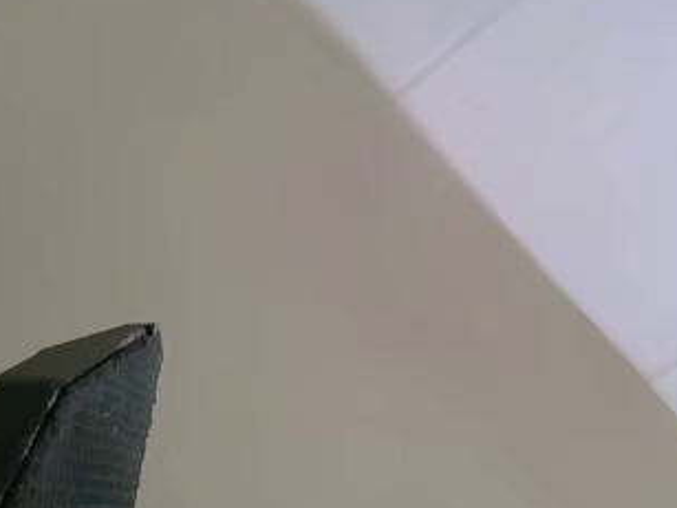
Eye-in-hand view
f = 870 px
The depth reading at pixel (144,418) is 4.0 inches.
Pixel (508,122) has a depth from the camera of 26.5 inches.
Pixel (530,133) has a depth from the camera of 26.6 inches.
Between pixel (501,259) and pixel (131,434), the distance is 25.2 inches.
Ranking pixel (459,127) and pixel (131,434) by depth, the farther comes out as pixel (459,127).
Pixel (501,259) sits 28.2 inches from the camera.
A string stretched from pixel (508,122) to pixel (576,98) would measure 2.1 inches.
